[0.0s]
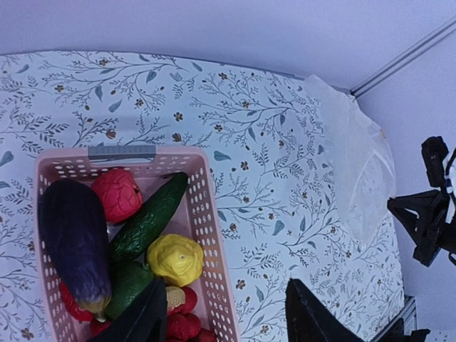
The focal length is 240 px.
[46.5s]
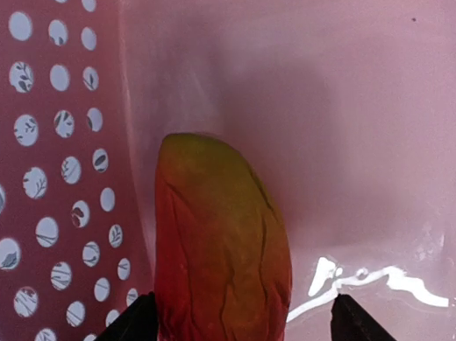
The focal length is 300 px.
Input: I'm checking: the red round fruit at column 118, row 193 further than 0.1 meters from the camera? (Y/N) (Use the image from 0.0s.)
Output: Y.
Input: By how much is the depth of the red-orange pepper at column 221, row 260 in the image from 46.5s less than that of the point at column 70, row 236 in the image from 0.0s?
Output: 0.107 meters.
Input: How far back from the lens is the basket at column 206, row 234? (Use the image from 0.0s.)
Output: 0.299 meters.
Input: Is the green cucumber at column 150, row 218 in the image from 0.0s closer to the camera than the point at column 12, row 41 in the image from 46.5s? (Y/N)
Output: N.
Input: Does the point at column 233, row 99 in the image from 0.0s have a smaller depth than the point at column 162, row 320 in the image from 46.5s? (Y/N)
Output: N.
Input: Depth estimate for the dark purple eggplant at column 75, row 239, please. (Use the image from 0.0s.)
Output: 0.192 meters.
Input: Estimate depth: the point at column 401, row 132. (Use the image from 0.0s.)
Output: 0.616 meters.
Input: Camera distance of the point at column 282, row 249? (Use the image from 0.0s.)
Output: 0.403 meters.
